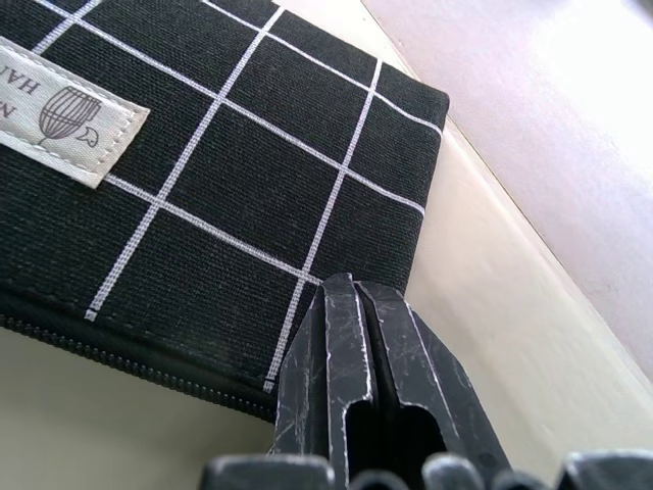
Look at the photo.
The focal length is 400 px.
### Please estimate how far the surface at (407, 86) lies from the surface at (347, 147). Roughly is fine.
Approximately 4 centimeters

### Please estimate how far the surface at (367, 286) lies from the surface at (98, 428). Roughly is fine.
Approximately 6 centimeters

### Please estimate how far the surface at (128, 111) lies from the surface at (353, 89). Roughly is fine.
Approximately 7 centimeters

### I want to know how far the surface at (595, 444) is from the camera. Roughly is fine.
Approximately 11 centimeters

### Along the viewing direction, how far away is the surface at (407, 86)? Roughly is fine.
Approximately 14 centimeters

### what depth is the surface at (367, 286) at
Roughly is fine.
Approximately 9 centimeters

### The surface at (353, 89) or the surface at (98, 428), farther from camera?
The surface at (353, 89)

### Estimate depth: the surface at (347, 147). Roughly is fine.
Approximately 12 centimeters

